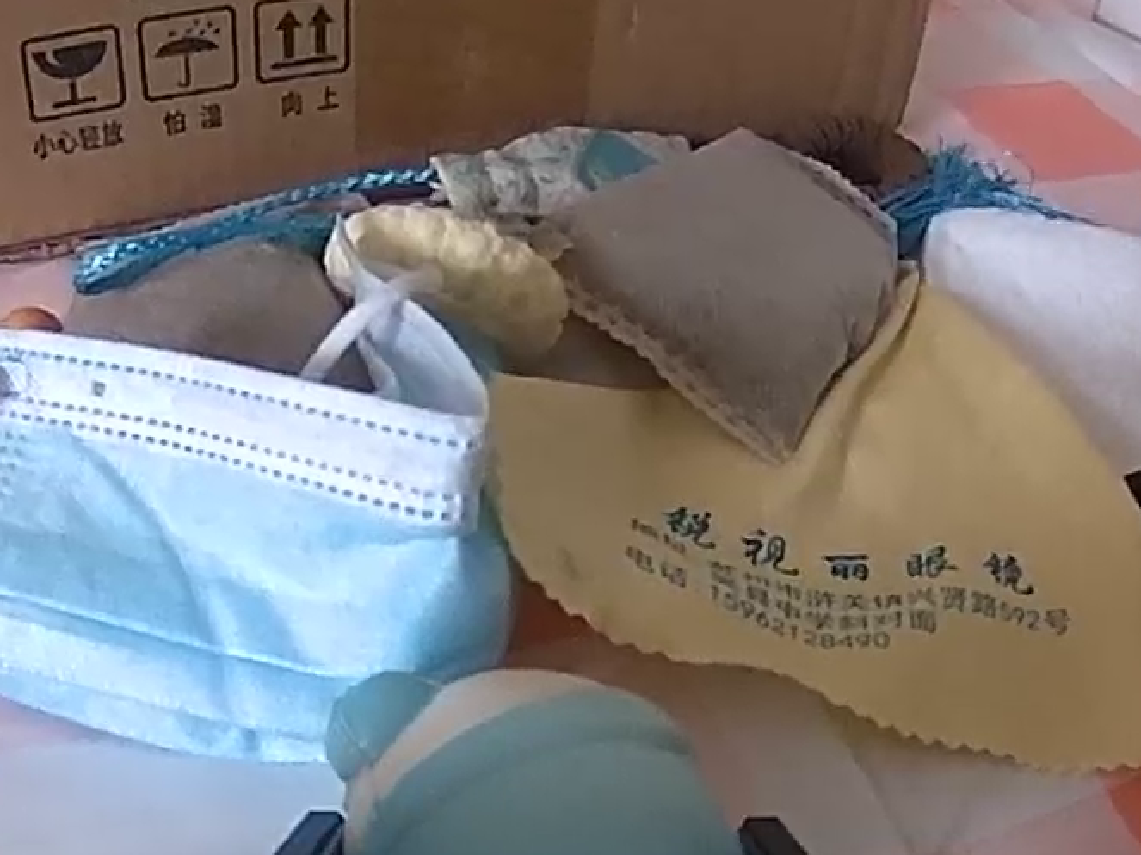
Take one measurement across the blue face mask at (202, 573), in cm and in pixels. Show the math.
Actual span ~ 5.6 cm
Endpoints: (184, 355), (217, 755)
Apparent span = sqrt((217 - 184)**2 + (755 - 355)**2) = 401 px
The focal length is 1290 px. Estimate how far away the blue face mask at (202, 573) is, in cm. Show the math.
Depth = focal length * actual span / apparent span = 1290 * 5.6 / 401 = 18.0 cm
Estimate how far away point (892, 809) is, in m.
0.179
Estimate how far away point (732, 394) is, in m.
0.227
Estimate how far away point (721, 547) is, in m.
0.213
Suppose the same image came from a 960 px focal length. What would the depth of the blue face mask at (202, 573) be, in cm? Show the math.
Depth = focal length * actual span / apparent span = 960 * 5.6 / 401 = 13.4 cm
